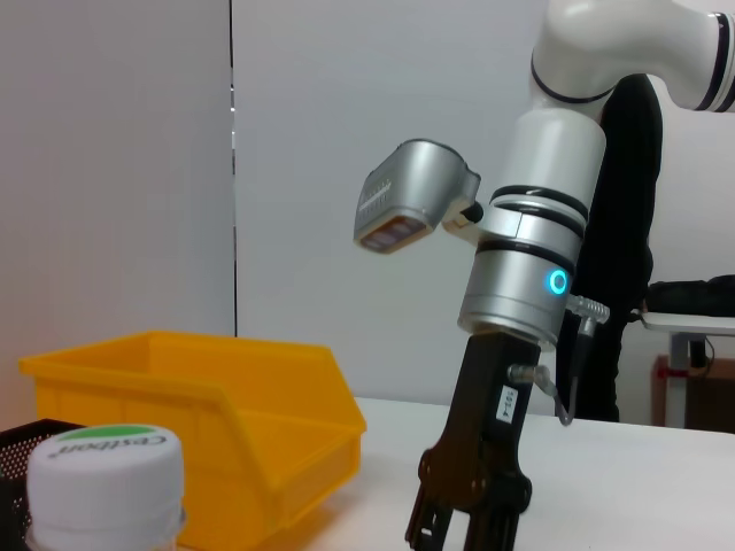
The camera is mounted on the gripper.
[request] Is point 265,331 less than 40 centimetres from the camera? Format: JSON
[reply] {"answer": false}
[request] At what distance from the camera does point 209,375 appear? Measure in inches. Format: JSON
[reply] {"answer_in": 24.0}
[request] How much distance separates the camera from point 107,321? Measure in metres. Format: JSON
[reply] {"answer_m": 0.679}
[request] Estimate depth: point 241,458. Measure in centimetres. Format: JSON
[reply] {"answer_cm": 44.5}
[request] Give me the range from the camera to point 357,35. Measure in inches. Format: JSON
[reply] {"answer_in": 33.2}
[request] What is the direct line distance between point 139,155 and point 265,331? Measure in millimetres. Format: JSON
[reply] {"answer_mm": 298}
